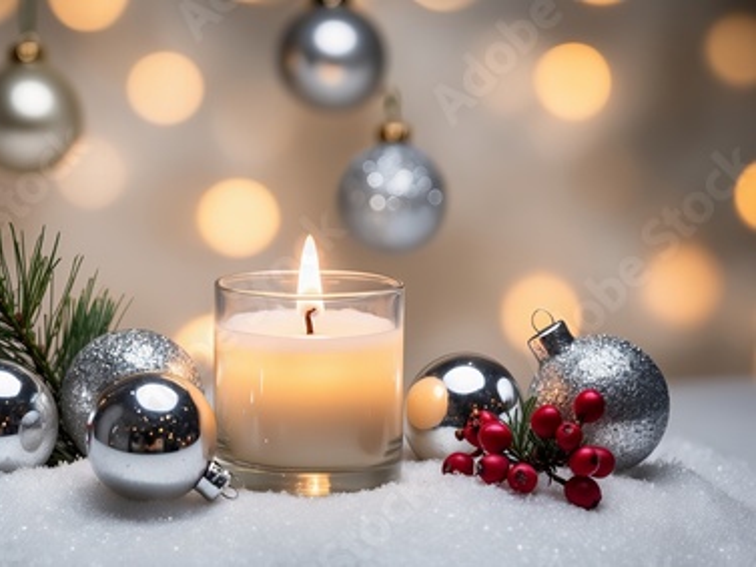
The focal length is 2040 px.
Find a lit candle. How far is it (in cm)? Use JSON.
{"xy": [309, 377], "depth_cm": 74.7}
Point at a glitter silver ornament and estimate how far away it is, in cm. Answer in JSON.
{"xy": [612, 381], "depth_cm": 77.7}
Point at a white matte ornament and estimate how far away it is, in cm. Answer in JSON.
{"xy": [27, 115], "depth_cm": 106.8}
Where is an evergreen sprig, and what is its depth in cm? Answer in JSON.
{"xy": [17, 305], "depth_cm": 82.9}
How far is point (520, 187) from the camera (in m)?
1.237
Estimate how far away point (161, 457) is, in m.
0.721
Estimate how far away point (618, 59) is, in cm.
123.3
